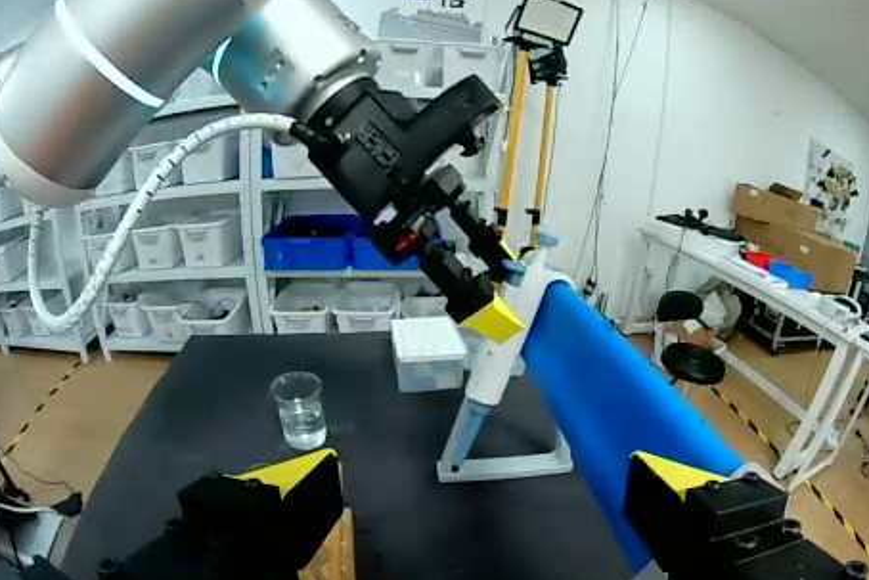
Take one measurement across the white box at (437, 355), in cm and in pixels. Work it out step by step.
Physical size: about 10.3 cm
Edge pixels: (395, 355), (464, 355)
Size in the image = 464 - 395 = 69 px
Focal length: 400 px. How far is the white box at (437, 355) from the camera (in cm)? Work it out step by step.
Depth = focal length * physical size / size in the image = 400 * 10.3 / 69 = 59.7 cm
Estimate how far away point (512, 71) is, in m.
1.616
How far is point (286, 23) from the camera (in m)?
0.175
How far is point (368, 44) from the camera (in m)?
0.211
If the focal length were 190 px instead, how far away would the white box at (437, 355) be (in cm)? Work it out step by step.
Depth = focal length * physical size / size in the image = 190 * 10.3 / 69 = 28.4 cm
